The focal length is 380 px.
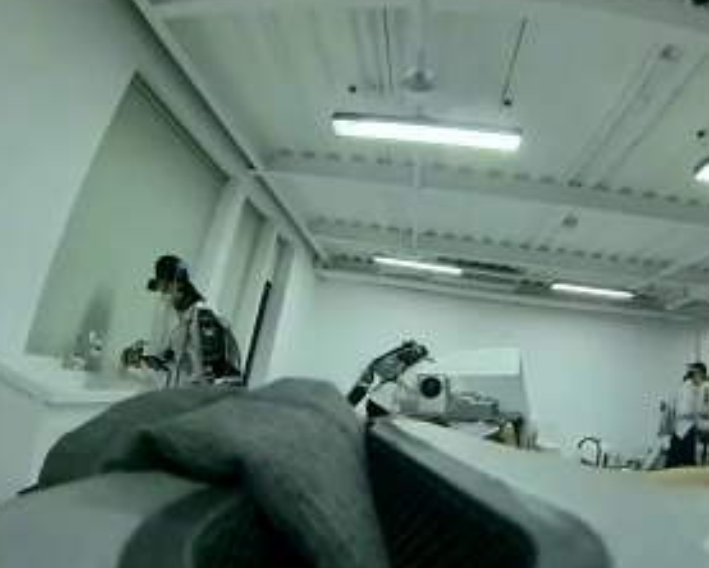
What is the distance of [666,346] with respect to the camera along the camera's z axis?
4.273m

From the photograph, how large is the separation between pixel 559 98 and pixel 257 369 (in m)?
3.815

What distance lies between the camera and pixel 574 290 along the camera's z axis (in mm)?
4400

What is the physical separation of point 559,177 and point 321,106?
6.780 ft

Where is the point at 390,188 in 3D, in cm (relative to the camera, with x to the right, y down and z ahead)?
(31.7, -84.5, 331.9)

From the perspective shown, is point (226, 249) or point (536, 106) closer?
point (536, 106)

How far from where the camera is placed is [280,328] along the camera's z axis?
14.139 ft

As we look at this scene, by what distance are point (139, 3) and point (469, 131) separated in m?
1.992

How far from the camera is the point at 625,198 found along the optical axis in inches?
116.04

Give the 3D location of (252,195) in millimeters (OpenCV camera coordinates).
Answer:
(-1041, -887, 3775)

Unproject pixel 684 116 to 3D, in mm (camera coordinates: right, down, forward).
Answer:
(2156, -1038, 1912)

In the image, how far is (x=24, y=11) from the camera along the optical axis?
44.39 inches

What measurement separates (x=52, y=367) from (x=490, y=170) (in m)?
3.352

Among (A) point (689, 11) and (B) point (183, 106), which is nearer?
(A) point (689, 11)

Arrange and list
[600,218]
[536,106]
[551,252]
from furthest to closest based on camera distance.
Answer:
[551,252] > [600,218] > [536,106]

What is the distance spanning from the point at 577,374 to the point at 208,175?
4.709 meters

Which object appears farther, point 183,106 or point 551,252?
point 551,252

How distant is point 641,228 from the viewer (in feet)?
11.115

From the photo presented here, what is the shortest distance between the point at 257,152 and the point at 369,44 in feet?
5.283

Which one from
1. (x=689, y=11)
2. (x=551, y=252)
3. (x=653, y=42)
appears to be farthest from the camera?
(x=551, y=252)

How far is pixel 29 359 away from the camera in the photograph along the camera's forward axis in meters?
1.552

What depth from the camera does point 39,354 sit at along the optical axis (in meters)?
1.763

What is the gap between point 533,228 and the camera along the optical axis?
391.6 cm
